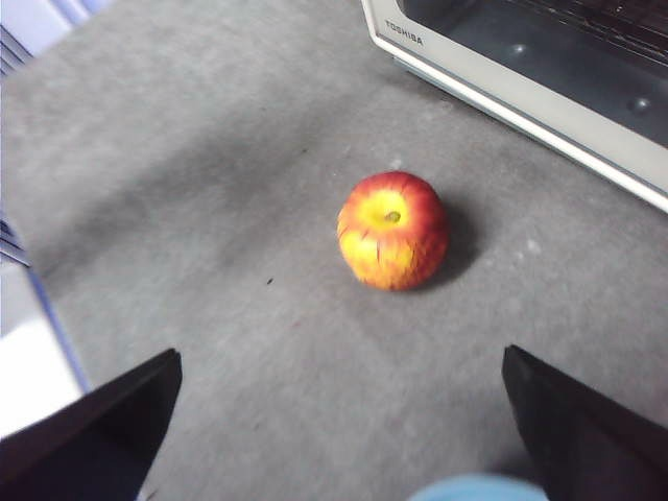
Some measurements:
**Given 62 cm, is point x=540, y=251 nearer the camera than that?**
Yes

**For this image, determine the depth of point x=452, y=385. Report lengths in cm. Number only.**
28.9

**What's the distance from my viewpoint to point x=492, y=80 in cm? Number only.**
32.3

**I'd like the distance from the camera to point x=470, y=275. Report lengths in cm. Number only.**
31.9

